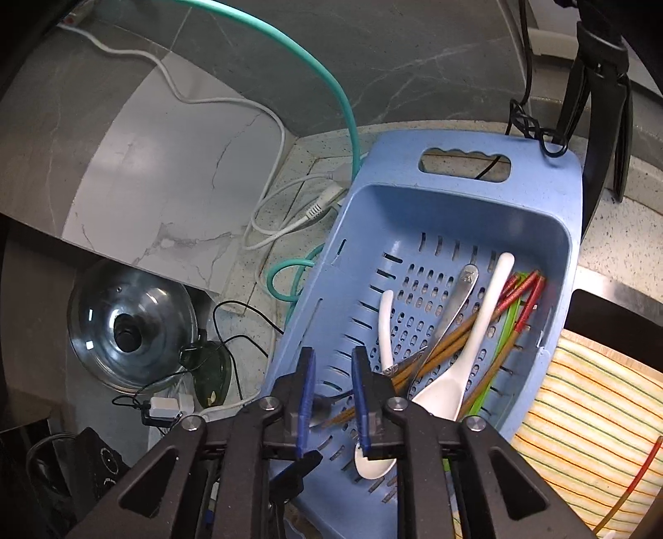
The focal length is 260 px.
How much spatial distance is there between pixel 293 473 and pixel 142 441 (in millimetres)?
783

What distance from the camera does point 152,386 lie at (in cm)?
43.3

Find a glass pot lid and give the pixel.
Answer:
(128, 328)

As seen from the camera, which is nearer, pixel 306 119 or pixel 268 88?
pixel 268 88

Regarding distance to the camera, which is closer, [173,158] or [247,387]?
[173,158]

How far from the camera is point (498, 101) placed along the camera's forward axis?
147 mm

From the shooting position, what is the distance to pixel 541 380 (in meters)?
0.092

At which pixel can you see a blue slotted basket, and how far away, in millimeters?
(360, 232), 223 millimeters

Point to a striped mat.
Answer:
(588, 415)

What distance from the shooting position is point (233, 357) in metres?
0.379

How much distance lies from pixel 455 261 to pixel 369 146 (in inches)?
7.85

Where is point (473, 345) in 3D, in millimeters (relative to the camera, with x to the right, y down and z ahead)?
(105, 43, 168)

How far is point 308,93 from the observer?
253 millimetres

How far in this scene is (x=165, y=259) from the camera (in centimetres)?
30.1

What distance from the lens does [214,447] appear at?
0.062 meters

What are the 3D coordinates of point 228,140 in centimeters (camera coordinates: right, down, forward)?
(-15.2, -21.6, 30.7)

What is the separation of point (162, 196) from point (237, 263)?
0.157 metres

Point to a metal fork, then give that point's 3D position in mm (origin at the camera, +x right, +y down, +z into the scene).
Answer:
(457,299), at (106, 9, 201)

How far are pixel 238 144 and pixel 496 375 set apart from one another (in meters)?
0.420

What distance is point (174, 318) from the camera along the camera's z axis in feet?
1.477

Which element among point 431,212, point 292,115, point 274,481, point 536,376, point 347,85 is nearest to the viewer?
point 536,376
